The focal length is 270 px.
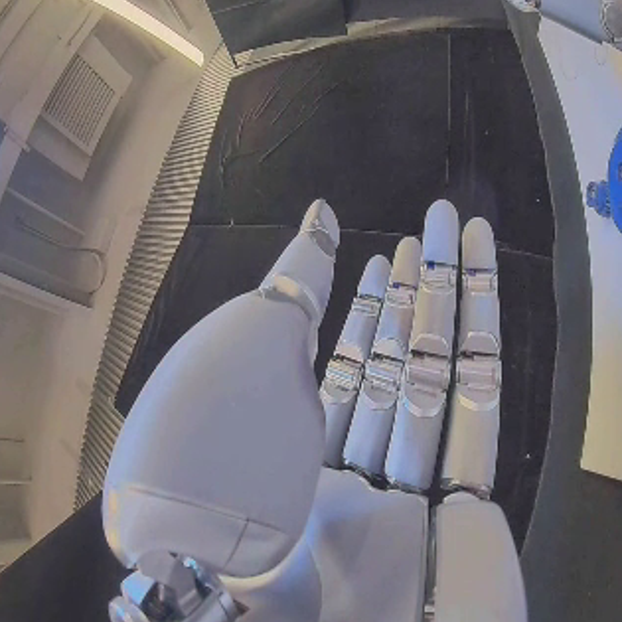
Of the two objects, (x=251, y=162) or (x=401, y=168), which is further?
(x=251, y=162)

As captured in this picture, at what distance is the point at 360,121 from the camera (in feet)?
2.77

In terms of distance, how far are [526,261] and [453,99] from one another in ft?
1.54

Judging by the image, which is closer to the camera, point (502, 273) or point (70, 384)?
point (502, 273)

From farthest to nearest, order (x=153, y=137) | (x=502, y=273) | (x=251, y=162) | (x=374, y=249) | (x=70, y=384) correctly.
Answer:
(x=153, y=137) → (x=70, y=384) → (x=251, y=162) → (x=374, y=249) → (x=502, y=273)

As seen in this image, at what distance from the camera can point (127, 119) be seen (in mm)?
1730

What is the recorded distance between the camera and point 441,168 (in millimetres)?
695

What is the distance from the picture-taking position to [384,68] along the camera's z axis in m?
0.85

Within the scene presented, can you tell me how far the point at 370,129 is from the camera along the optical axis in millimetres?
823

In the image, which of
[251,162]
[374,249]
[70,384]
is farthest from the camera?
[70,384]

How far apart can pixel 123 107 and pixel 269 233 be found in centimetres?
201.6

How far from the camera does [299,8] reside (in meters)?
0.87

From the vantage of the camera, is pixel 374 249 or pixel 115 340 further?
pixel 115 340

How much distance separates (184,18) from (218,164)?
1.94 meters

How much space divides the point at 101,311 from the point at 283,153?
1.39 meters

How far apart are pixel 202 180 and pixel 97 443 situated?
1.26m

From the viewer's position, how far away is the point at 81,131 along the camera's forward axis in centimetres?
137.7

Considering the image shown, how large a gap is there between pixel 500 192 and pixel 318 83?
77.7 cm

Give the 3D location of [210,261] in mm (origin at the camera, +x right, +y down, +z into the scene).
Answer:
(-399, -158, 1010)

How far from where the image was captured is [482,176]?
0.64 meters

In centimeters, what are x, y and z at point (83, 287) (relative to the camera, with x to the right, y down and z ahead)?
(-162.6, -13.6, 149.5)

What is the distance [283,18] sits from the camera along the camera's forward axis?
0.93 metres

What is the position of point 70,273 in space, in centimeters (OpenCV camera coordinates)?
(-175.5, -22.1, 146.2)
